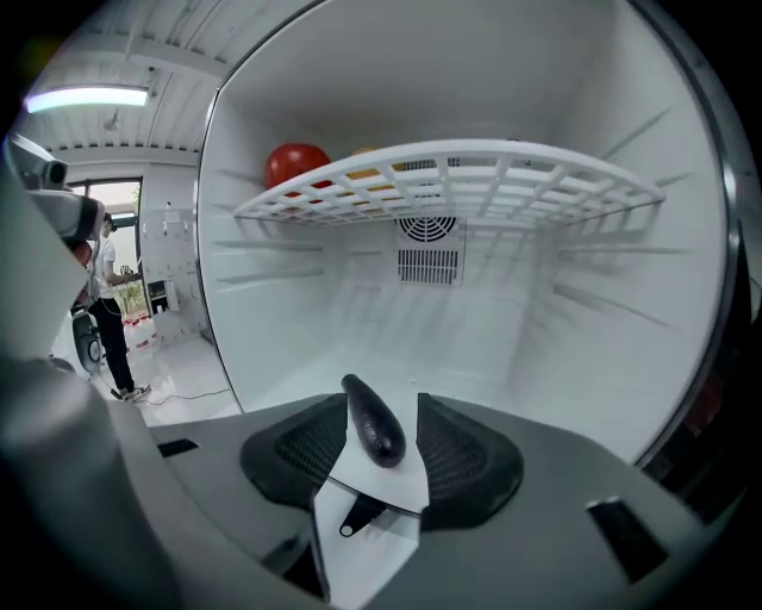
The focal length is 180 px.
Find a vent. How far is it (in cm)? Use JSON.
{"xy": [428, 265], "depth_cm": 25.7}
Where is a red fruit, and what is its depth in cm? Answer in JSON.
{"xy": [295, 161], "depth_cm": 14.1}
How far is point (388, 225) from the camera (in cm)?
26.5
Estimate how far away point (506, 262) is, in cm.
21.3
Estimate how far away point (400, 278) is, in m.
0.278
